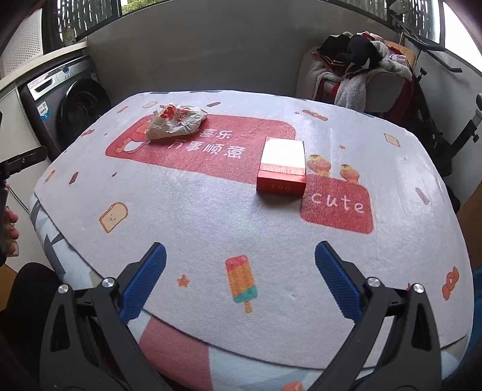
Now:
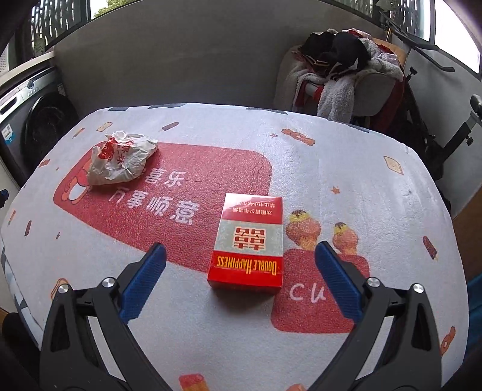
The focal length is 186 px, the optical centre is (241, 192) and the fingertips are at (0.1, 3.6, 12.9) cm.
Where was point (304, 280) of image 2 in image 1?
[321, 192]
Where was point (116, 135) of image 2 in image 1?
[173, 104]
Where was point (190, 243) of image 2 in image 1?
[240, 168]
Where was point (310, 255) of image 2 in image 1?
[324, 178]
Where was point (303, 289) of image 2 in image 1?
[320, 197]
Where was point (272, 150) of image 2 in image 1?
[295, 121]
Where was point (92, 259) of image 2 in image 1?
[152, 184]
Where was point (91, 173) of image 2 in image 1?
[151, 129]
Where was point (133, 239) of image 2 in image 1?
[193, 168]
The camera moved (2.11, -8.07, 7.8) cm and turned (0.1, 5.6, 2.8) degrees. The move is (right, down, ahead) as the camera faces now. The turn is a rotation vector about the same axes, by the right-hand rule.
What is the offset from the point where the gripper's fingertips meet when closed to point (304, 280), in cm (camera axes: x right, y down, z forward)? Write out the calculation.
Same point in image 1: (321, 192)
Lens distortion: too large to triangulate
Estimated depth ~ 14.2 cm
Right of the camera ~ 5.5 cm
Down from the camera ~ 7.6 cm
Offset = (right, down, depth) - fingertips = (5.5, 7.6, 14.2) - (0.1, 3.6, 12.9) = (5.4, 4.0, 1.3) cm
Between the fingers? no
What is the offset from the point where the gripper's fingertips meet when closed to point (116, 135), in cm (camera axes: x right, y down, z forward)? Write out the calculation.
Same point in image 1: (173, 104)
Lens distortion: too large to triangulate
Estimated depth ~ 23.9 cm
Right of the camera ~ -20.0 cm
Down from the camera ~ -9.2 cm
Offset = (right, down, depth) - fingertips = (-20.0, -9.2, 23.9) - (0.1, 3.6, 12.9) = (-20.1, -12.8, 11.0) cm
Between the fingers? no
